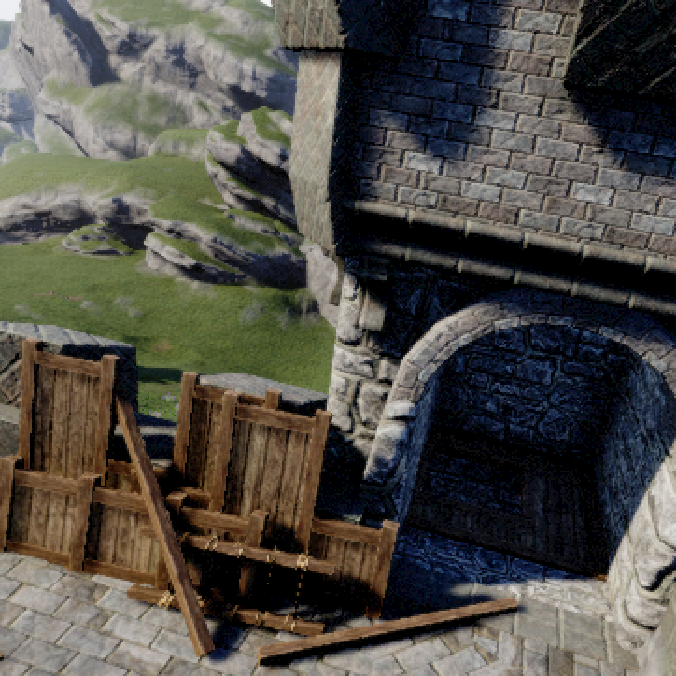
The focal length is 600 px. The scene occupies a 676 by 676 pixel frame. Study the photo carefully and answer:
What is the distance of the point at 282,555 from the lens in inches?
250

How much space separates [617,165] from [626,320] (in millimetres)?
1441

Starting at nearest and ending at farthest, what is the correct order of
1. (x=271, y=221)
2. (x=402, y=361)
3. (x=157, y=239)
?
(x=402, y=361), (x=157, y=239), (x=271, y=221)

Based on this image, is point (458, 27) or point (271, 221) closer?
point (458, 27)

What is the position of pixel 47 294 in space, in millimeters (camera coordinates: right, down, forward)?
(-22913, -3367, 50613)

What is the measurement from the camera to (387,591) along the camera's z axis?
6.95 meters

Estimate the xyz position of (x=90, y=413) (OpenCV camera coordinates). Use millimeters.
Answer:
(-2799, 887, 7149)

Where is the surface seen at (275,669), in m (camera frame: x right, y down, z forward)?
(-0.60, 3.31, 5.90)

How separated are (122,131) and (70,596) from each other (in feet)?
268

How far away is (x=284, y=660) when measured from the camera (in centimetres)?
597

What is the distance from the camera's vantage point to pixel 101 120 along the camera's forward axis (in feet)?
260

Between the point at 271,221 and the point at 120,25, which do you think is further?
the point at 120,25

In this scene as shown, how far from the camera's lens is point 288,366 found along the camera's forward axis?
50.2 meters

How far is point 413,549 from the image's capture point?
307 inches

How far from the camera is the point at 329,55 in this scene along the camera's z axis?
17.6ft

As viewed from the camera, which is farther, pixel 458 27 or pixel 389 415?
pixel 389 415

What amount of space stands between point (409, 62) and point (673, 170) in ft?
7.81

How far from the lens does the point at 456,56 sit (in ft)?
16.5

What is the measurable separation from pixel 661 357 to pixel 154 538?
217 inches

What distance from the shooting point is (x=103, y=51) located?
84.4m

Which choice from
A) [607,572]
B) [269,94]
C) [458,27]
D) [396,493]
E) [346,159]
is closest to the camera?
[458,27]

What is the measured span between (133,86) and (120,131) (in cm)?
784

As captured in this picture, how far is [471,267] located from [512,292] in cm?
58
